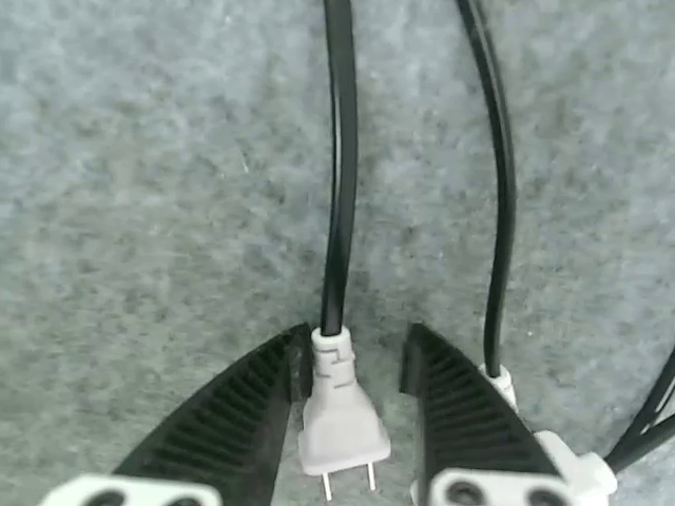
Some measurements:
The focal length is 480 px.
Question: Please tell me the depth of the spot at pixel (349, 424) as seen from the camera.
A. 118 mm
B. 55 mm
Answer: A. 118 mm

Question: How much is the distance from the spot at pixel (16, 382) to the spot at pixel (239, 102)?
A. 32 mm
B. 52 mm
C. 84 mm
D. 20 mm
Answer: C. 84 mm

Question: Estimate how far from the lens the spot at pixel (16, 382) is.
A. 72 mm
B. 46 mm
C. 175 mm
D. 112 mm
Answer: D. 112 mm

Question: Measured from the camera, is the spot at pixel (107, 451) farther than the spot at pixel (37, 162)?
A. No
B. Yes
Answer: B. Yes

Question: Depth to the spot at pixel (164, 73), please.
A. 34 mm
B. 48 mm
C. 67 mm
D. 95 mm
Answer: D. 95 mm

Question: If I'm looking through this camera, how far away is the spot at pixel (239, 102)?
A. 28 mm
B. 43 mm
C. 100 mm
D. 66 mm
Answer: C. 100 mm

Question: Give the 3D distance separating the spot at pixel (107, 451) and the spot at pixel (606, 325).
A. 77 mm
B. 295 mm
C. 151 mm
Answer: C. 151 mm

